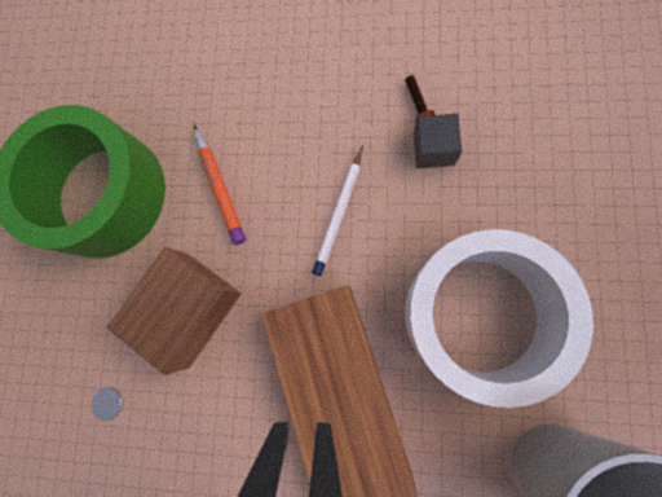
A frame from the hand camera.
Would you say the spot at pixel column 190, row 391 is left or right of the gripper? The spot at pixel column 190, row 391 lies to the gripper's left.
In which direction and by how much should the end effector translate sideways to align with the pencil at column 338, row 215? Centering the tool tip on the pencil at column 338, row 215 calls for a sideways translation of 1.3 centimetres to the right.
How should I move — left/right, up/down — so the gripper aims at the roll of tape at column 554, row 320? The sideways and vertical offset from the gripper's axis to the roll of tape at column 554, row 320 is 14.7 centimetres to the right and 2.1 centimetres up.
Is it a move to the right to line the TCP up with the block at column 339, row 392? yes
Camera frame question: should the TCP go up or down to point at the pencil at column 338, row 215? For pointing at the pencil at column 338, row 215, the required shift in the wrist image is up.
Are the gripper and the block at column 173, row 311 aligned to within 4 centimetres? no
